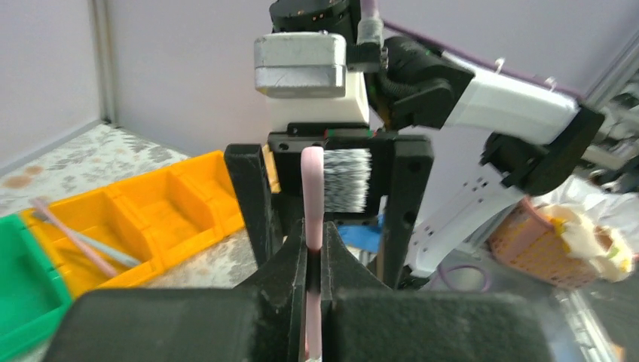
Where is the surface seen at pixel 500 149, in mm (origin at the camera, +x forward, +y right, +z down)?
(430, 240, -47)

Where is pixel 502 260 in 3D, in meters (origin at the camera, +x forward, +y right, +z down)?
(0.825, 0.467, 0.195)

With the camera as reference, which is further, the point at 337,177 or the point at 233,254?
the point at 233,254

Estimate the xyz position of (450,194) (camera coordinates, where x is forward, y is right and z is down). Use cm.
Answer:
(82.4, 32.9, 2.7)

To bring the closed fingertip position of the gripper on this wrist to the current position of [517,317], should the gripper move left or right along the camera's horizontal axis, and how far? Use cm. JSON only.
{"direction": "right", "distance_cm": 2.2}

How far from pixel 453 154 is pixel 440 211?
32.2cm

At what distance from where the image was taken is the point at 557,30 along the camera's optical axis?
58.9 centimetres

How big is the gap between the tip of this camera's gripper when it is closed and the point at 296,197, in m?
0.078

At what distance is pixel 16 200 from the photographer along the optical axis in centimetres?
57.1

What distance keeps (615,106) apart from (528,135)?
2.003 feet

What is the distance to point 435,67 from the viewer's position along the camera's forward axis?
0.259m

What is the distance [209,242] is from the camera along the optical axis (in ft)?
1.909

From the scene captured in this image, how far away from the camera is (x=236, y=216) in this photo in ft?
2.086

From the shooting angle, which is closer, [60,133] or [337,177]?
[337,177]

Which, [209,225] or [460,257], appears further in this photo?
[460,257]

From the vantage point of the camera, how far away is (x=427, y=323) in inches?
1.26

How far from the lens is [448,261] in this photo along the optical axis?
0.794 m

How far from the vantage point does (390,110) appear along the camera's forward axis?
0.261 meters

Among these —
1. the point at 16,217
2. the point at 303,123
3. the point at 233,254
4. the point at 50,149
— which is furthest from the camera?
the point at 50,149

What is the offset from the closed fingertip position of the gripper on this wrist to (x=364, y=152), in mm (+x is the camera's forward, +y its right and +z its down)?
(41, 28, -37)

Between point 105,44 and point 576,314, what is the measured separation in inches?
50.74

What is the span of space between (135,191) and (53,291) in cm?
20.4

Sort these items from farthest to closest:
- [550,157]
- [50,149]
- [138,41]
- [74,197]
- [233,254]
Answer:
[138,41] → [50,149] → [233,254] → [74,197] → [550,157]

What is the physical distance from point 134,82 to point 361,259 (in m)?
0.699

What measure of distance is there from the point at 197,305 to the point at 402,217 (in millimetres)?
170

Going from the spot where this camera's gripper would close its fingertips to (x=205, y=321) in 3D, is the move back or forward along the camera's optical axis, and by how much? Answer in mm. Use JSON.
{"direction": "back", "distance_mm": 117}

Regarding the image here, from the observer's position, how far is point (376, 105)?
283 millimetres
